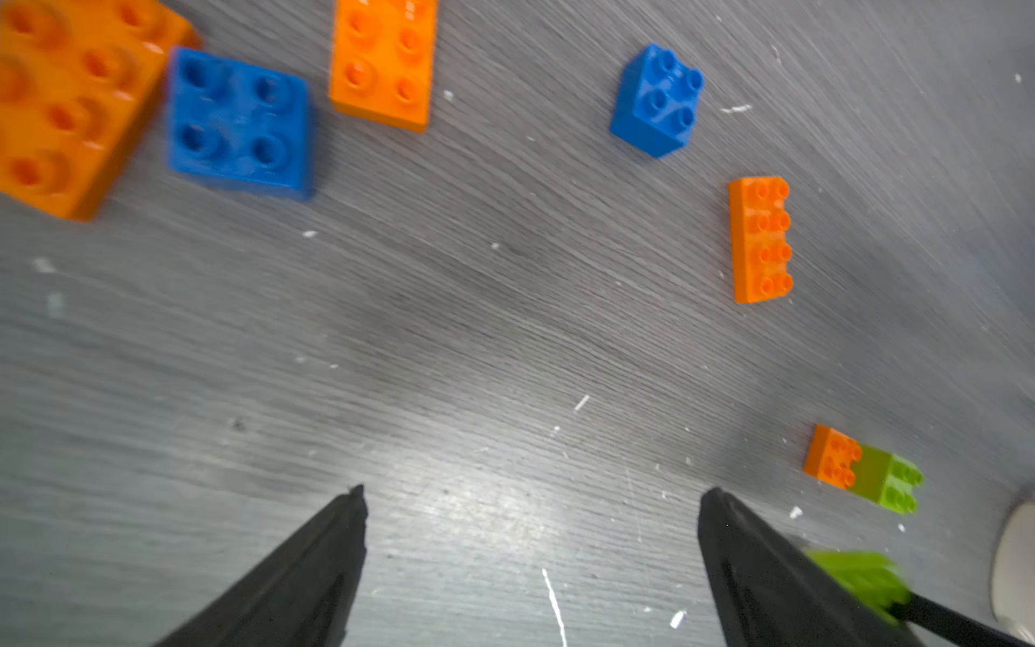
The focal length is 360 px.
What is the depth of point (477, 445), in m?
0.15
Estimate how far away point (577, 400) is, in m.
0.17
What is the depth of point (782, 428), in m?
0.23
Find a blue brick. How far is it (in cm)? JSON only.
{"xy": [659, 90], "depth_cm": 15.4}
